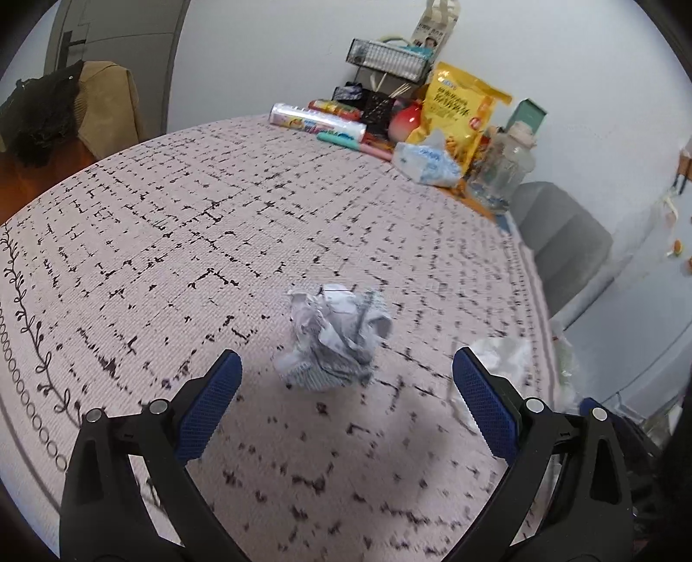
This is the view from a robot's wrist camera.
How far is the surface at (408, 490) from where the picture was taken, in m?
Close to 0.117 metres.
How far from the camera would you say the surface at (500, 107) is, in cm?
Depth: 66.7 centimetres.
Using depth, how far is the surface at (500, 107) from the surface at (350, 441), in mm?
About 1020 millimetres, straight-line.
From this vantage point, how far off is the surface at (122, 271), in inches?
The surface at (122, 271) sits about 6.0 inches away.
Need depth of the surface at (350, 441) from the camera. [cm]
Close to 13.3 centimetres.
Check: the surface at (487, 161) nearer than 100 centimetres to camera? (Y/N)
Y
